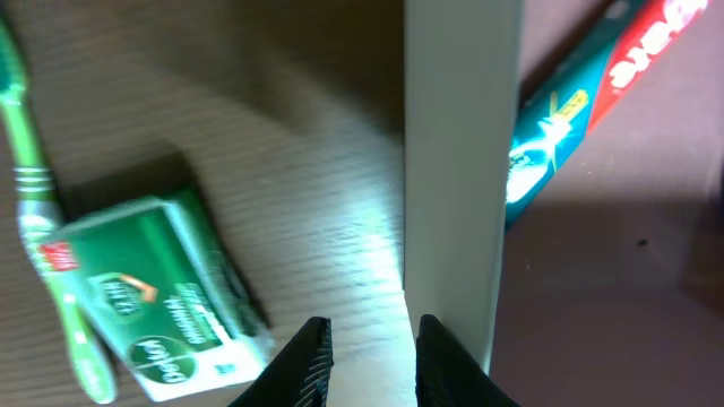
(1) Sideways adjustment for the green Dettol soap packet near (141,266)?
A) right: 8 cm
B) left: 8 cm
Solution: B
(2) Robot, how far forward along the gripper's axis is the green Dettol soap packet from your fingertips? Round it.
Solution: 4 cm
